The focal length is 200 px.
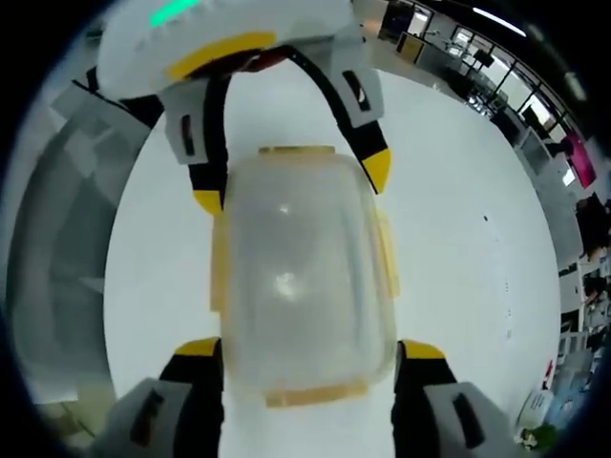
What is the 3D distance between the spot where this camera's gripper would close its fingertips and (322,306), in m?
0.04

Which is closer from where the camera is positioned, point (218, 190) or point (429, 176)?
point (218, 190)

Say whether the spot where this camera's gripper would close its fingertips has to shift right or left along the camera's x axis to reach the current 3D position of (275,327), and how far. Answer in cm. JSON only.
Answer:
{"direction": "left", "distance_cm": 3.8}

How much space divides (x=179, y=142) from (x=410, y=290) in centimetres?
24.4

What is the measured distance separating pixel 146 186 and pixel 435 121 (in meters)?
0.57

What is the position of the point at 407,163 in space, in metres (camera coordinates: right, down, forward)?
(0.151, -0.121, 0.257)

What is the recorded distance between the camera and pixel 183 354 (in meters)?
0.07

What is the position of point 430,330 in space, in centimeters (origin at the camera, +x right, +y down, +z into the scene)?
(14.0, 9.8, 18.1)

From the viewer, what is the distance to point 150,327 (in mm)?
154

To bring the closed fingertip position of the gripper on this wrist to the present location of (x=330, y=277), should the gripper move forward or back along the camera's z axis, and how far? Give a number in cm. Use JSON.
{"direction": "forward", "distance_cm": 4.9}

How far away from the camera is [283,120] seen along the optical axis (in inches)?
10.26

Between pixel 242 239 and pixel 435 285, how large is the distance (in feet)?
0.72

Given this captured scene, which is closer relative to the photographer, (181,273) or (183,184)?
(181,273)

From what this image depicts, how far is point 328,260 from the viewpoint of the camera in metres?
0.18

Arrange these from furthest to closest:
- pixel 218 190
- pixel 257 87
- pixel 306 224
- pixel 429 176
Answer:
pixel 257 87 > pixel 429 176 > pixel 306 224 > pixel 218 190

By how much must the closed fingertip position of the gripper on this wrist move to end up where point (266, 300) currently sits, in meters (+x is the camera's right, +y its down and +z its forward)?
(-0.045, -0.007, 0.039)

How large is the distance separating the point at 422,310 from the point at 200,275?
9.36 inches

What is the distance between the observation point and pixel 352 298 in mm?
172

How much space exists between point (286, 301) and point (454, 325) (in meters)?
0.21

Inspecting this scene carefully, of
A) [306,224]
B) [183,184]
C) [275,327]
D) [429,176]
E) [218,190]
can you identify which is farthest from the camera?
[429,176]

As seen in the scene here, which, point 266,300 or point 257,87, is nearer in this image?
point 266,300

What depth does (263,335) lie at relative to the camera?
0.16 meters

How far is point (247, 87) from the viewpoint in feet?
0.97

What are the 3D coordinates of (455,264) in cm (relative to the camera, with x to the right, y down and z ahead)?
(19.7, 2.7, 21.1)

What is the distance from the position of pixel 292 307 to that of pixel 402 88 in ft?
1.89

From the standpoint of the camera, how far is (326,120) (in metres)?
0.27

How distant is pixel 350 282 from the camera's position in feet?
0.58
